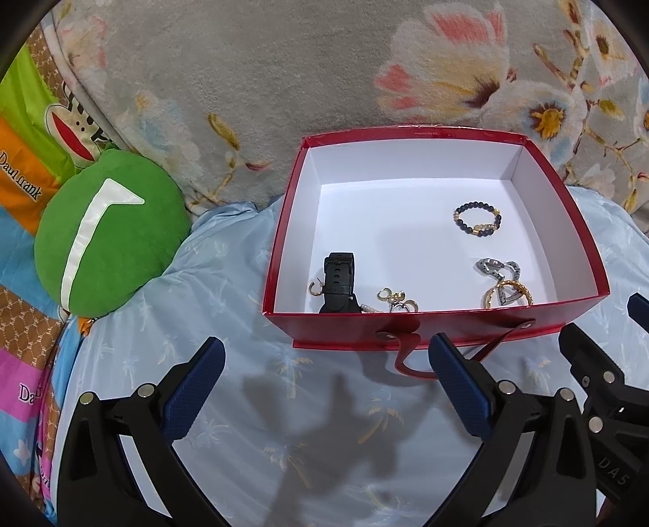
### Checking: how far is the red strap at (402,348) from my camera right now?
0.177 metres

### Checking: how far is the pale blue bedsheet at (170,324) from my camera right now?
0.296 metres

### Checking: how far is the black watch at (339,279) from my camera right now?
0.231 metres

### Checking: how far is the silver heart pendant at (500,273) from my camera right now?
0.238 metres

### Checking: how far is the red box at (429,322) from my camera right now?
0.167 metres

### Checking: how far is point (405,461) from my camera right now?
0.155 metres

